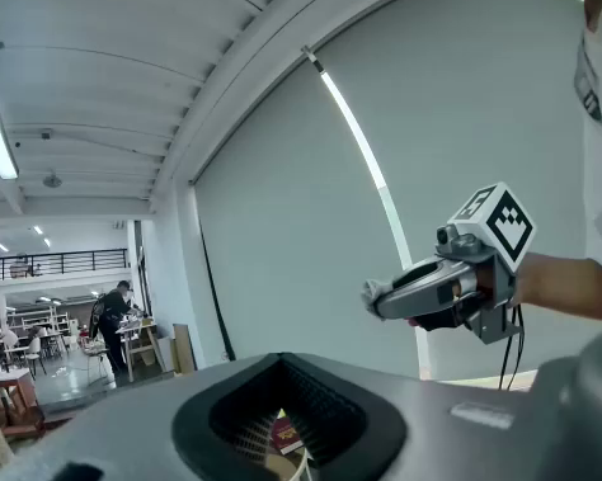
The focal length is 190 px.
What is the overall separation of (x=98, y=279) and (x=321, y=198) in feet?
25.920

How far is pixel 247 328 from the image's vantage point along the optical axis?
4.960ft

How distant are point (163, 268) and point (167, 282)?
0.232 m

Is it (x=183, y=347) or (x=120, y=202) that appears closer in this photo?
(x=183, y=347)

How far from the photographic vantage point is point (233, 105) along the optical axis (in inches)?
55.67

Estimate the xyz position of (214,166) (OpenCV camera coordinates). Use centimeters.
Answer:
(-86.8, -77.5, 179.8)

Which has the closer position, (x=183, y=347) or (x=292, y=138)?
(x=292, y=138)

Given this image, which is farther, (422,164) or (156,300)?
(156,300)

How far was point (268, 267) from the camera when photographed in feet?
4.367

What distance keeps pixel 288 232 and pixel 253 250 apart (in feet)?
1.240

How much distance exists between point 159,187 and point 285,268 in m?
2.130

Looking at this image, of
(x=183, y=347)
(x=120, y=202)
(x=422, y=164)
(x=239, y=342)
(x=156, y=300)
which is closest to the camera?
(x=422, y=164)

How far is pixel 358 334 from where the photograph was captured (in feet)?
3.038

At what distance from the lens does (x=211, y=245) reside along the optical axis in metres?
1.843

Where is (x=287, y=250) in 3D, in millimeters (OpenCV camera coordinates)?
(-84, 64, 1226)

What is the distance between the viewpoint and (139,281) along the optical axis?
5191mm

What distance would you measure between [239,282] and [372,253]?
3.694 feet

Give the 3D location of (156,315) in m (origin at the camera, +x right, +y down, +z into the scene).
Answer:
(-2.677, 1.370, 2.811)

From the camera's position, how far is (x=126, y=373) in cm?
176.2

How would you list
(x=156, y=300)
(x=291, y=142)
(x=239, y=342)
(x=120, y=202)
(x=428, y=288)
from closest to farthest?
(x=428, y=288), (x=291, y=142), (x=239, y=342), (x=120, y=202), (x=156, y=300)

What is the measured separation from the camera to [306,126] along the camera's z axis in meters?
1.119

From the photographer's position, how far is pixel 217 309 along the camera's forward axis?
1.817 meters

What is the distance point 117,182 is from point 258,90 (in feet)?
7.088
